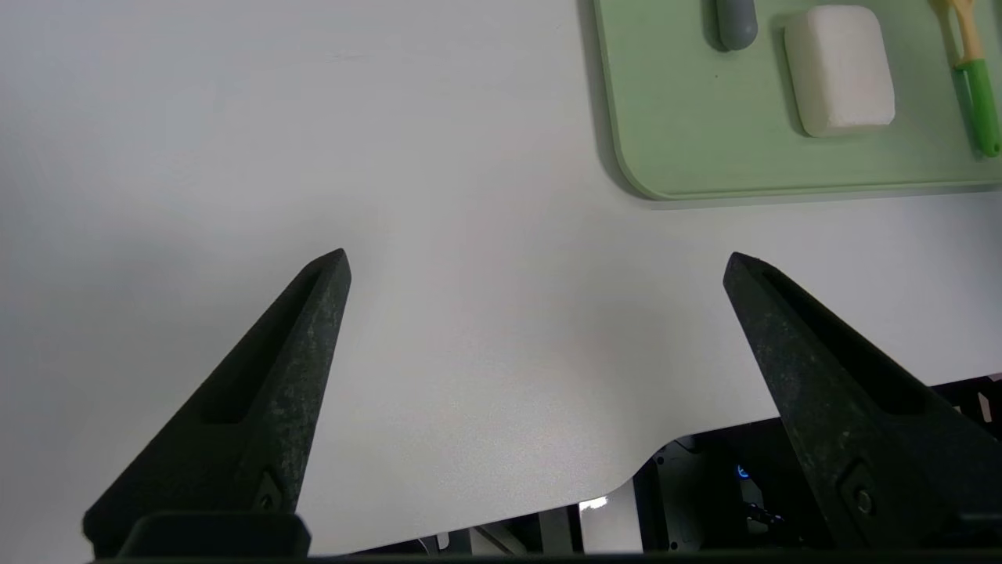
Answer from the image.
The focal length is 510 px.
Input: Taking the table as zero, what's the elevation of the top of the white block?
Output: 1.2 inches
